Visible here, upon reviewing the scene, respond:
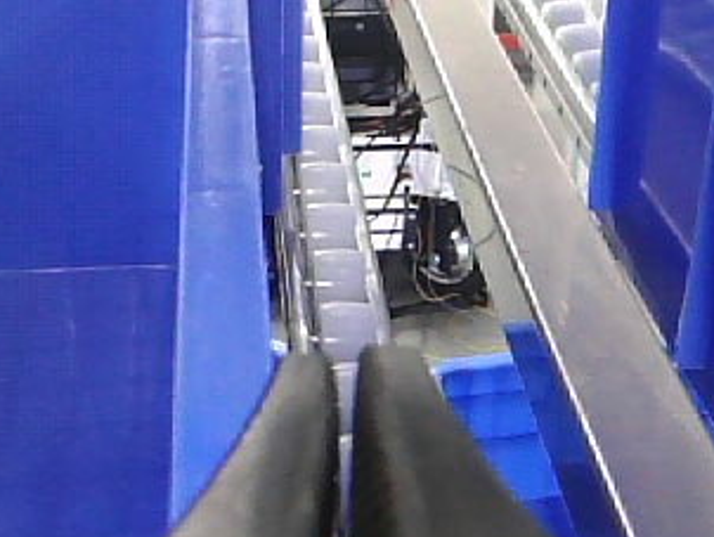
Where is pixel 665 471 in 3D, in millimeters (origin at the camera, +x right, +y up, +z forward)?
(85, -55, 329)

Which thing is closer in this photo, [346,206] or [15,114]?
[15,114]

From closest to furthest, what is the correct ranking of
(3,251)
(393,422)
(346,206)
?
(393,422) → (3,251) → (346,206)

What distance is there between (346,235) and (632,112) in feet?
0.454

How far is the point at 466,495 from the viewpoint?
0.294 ft

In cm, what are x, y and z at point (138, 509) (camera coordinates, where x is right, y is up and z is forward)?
(-6.7, -7.3, 36.7)

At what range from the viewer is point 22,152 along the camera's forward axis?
42.9 cm

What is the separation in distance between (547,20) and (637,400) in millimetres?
428

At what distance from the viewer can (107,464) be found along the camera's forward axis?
38.2 cm

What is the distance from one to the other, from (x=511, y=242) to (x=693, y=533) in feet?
0.479

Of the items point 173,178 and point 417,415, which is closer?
point 417,415

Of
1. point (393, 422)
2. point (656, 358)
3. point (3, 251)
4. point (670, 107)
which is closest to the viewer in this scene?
point (393, 422)

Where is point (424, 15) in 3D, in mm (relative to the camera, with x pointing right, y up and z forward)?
(37, 136, 617)

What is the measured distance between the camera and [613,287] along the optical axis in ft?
1.321

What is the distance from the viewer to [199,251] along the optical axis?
20.9 centimetres

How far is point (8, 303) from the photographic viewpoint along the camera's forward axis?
0.445 metres

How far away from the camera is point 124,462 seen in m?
0.383

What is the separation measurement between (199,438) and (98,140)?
27.9 centimetres

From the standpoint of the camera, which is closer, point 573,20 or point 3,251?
point 3,251

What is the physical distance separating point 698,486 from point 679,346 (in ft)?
0.287

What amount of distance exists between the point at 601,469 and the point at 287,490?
0.256 m

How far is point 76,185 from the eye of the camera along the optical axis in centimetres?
44.0

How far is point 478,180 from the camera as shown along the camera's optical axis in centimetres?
48.5
